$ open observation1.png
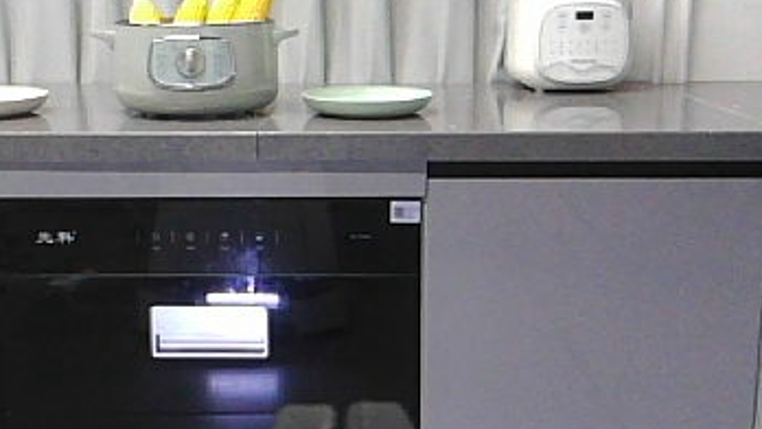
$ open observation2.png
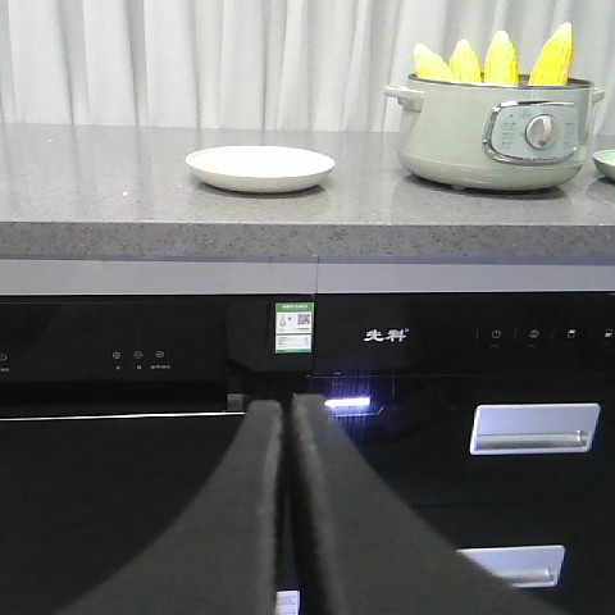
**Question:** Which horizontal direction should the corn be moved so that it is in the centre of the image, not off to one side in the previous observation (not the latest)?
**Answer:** Right.

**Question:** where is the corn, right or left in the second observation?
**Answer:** Right.

